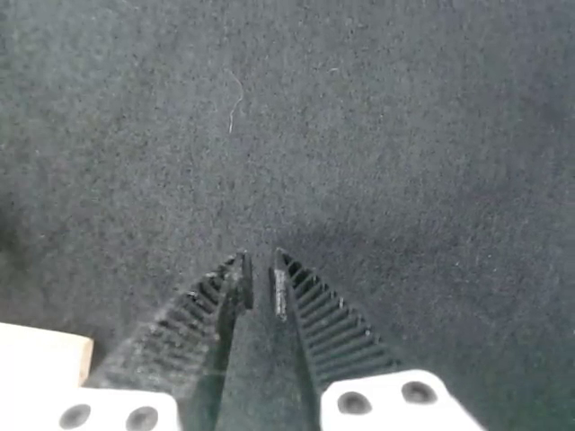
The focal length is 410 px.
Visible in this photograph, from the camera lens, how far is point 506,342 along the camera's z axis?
146 millimetres

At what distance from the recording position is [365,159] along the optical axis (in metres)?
0.146

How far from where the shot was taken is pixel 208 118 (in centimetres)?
14.4

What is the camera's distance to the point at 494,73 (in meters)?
0.149

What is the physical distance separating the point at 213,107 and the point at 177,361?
9.1 cm

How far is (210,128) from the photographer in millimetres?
144

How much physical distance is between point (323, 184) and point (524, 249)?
0.249 feet

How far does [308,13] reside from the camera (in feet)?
0.482

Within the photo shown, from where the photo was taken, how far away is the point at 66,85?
5.59 inches

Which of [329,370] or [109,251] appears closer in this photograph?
[329,370]

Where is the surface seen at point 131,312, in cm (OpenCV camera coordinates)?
(-5.2, 3.5, 14.1)

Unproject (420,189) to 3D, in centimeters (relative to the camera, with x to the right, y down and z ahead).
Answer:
(4.9, -0.7, 14.6)

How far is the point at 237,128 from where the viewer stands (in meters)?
0.144

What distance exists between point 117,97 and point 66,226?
48mm

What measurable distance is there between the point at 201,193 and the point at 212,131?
0.87 inches

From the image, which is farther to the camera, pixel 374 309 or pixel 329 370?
pixel 374 309

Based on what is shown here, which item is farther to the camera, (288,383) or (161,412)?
(288,383)

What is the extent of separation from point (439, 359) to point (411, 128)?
8.3 centimetres

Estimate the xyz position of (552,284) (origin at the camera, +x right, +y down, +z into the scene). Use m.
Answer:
(0.097, 0.027, 0.147)

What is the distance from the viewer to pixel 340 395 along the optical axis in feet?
0.240

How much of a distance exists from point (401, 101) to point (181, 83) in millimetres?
78
